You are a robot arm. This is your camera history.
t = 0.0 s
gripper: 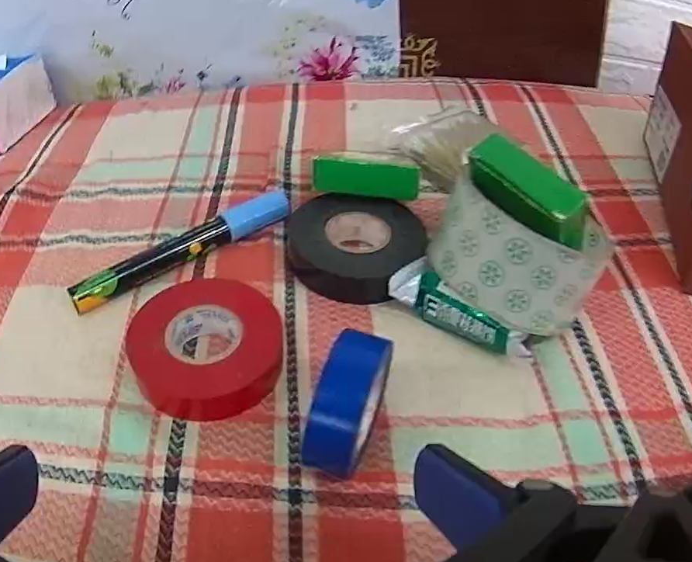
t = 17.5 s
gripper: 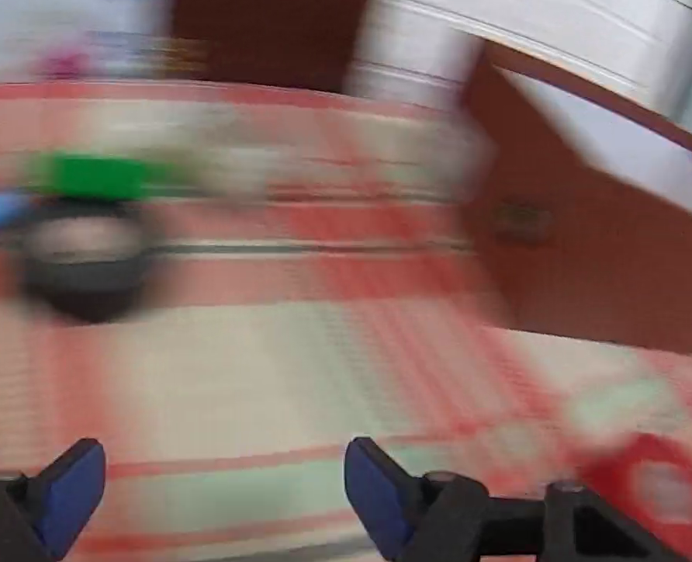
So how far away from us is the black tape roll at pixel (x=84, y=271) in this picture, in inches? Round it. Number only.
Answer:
9
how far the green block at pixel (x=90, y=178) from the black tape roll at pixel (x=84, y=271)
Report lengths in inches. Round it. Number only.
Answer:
2
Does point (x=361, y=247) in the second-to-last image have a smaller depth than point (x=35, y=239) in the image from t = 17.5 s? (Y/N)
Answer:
N
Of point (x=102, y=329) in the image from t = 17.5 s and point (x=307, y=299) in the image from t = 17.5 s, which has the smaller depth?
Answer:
point (x=102, y=329) in the image from t = 17.5 s
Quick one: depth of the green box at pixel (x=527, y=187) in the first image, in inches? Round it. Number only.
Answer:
10
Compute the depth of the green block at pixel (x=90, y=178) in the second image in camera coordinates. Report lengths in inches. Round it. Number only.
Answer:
10
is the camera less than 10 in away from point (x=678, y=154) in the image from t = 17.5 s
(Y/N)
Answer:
N
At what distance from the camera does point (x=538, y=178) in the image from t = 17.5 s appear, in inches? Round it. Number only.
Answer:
12
